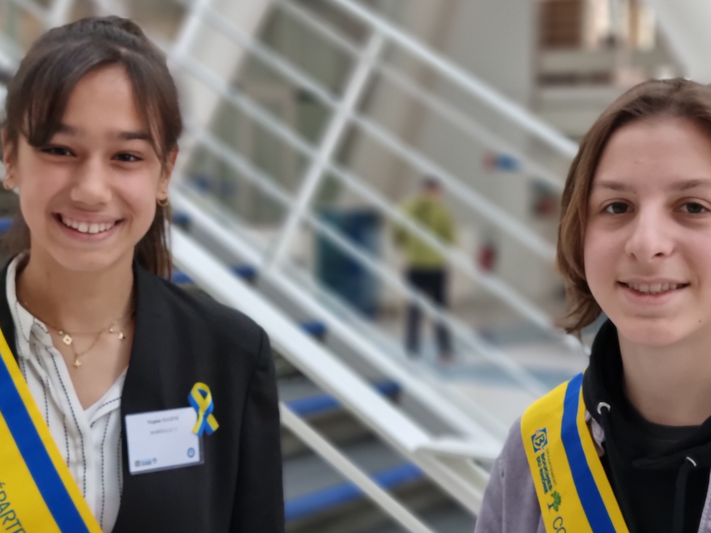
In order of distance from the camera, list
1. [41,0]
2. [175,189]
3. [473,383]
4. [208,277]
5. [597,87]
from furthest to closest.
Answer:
[597,87] → [41,0] → [473,383] → [175,189] → [208,277]

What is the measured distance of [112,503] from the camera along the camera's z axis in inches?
39.8

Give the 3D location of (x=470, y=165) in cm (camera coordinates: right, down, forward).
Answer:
(130, -114, 1048)

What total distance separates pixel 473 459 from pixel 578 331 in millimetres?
860

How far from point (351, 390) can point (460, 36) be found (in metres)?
8.92

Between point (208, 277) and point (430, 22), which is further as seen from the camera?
point (430, 22)

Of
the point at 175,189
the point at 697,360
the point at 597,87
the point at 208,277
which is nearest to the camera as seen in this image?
the point at 697,360

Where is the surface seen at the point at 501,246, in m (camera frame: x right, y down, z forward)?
(1.65, -0.23, 10.44)

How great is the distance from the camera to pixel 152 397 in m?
1.02

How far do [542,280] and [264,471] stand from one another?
9.71m

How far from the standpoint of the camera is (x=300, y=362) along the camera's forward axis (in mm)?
2108

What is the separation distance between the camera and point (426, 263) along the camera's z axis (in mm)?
6366

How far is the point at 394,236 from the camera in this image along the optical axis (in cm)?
738

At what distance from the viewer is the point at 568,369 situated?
6893mm

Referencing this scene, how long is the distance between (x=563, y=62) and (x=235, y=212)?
13.0 ft

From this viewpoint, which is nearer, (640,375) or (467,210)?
(640,375)

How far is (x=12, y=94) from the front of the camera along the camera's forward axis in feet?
3.31

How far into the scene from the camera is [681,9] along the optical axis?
3.06 m

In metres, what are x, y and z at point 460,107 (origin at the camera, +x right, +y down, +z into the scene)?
(1.17, -1.76, 10.26)

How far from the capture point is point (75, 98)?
3.19ft

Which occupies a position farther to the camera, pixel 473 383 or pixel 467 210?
pixel 467 210

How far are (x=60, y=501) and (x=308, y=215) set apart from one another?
203cm

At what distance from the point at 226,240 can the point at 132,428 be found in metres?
2.02
